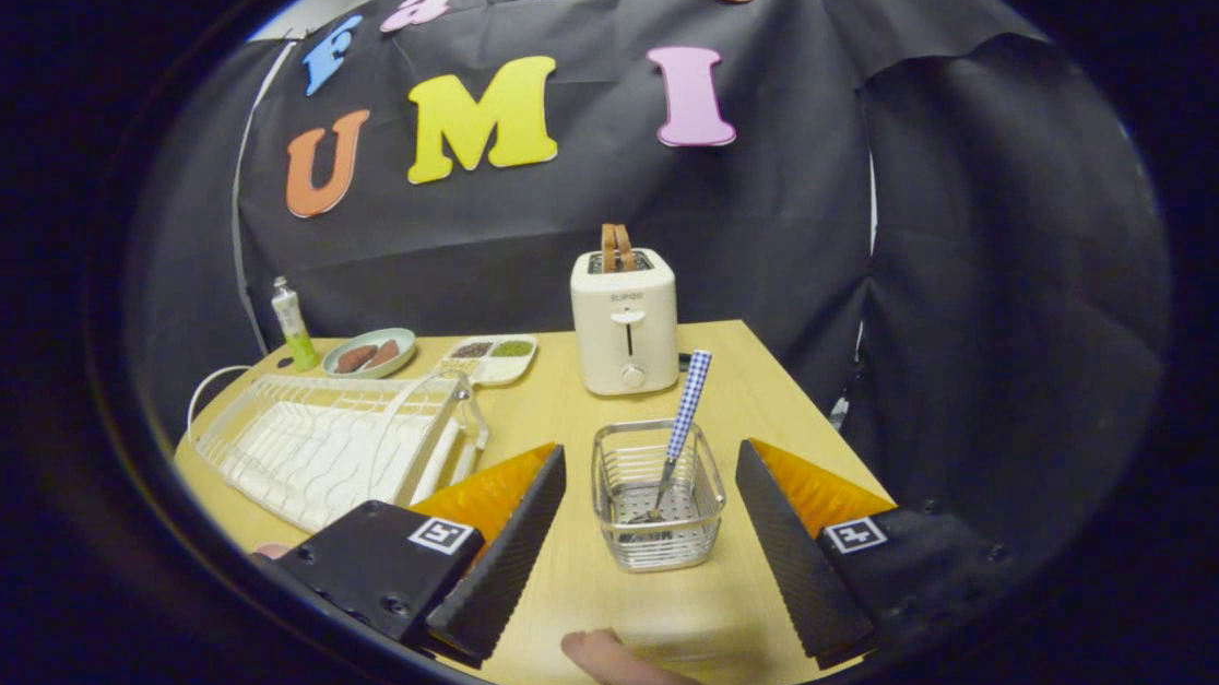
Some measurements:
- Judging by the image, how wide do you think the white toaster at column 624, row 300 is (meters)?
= 0.114
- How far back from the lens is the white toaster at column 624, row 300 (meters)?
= 0.372
